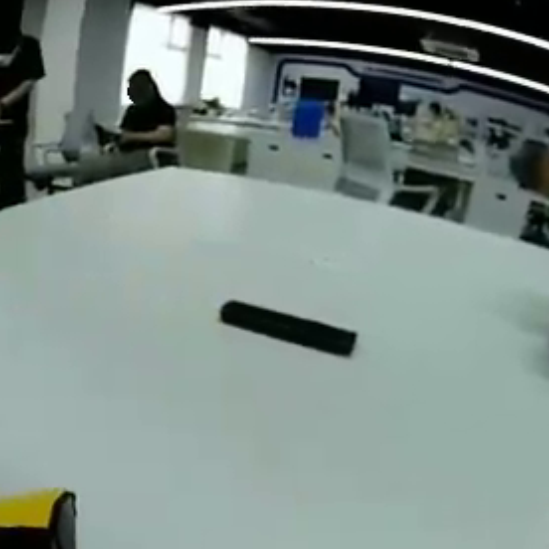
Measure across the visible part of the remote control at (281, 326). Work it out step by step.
Physical span ≈ 15.1 cm
Edges: (222, 310), (354, 346)
Span in pixels = √((354 − 222)² + (346 − 310)²) = 137 px
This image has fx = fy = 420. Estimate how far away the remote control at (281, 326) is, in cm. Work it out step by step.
Distance = focal length × physical span ÷ span in pixels = 420 × 15.1 ÷ 137 = 46.3 cm
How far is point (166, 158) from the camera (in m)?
2.476
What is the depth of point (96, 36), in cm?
307.0
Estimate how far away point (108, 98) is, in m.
3.542
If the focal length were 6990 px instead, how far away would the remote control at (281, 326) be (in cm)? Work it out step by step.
Distance = focal length × physical span ÷ span in pixels = 6990 × 15.1 ÷ 137 = 770.4 cm
